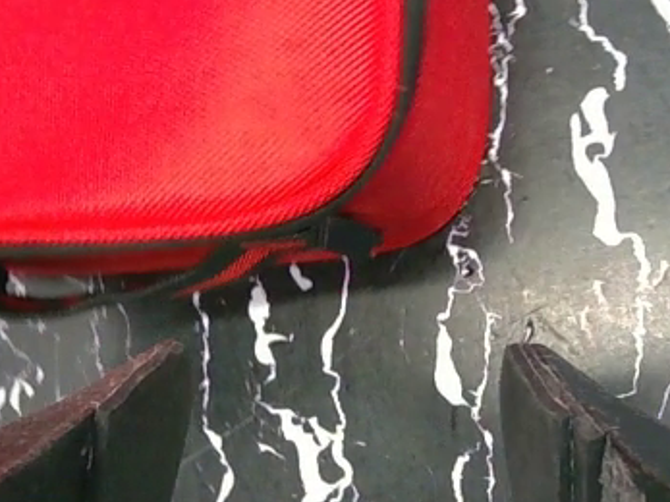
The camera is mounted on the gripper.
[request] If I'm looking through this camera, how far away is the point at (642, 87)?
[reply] ~24.2 centimeters
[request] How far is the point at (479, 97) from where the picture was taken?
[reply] ~23.3 centimeters
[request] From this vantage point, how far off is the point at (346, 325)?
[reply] ~27.1 centimeters
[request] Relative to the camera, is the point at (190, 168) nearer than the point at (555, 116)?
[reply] yes
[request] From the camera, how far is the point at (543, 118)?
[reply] ~25.4 centimeters
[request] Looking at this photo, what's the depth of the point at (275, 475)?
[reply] ~27.3 centimeters
